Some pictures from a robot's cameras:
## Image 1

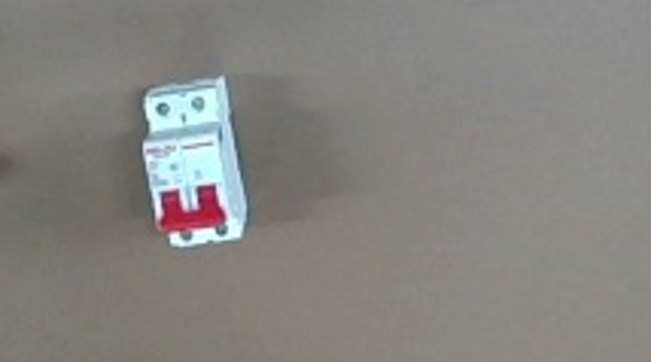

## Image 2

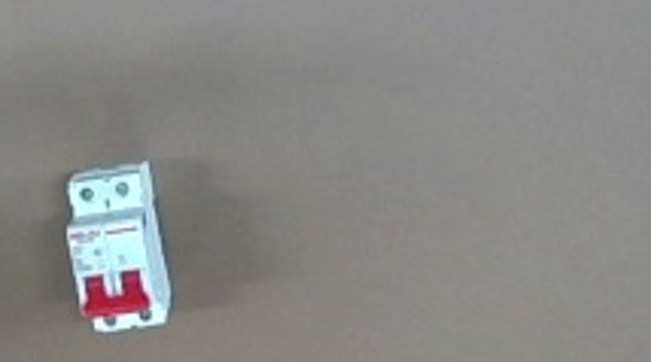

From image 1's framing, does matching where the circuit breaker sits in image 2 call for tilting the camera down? no
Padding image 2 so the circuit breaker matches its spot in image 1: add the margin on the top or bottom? bottom
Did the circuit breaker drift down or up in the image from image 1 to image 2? down
